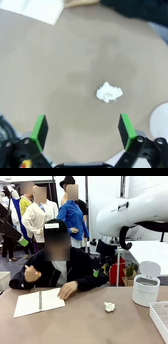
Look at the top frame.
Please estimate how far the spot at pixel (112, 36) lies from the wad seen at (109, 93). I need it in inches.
Approximately 6.2 in.
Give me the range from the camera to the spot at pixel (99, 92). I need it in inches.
Approximately 13.8 in.
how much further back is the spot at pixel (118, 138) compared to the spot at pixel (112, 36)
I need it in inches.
Approximately 2.3 in.
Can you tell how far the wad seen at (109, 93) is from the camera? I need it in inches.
Approximately 13.7 in.
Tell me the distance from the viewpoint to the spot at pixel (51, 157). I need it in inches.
Approximately 17.6 in.
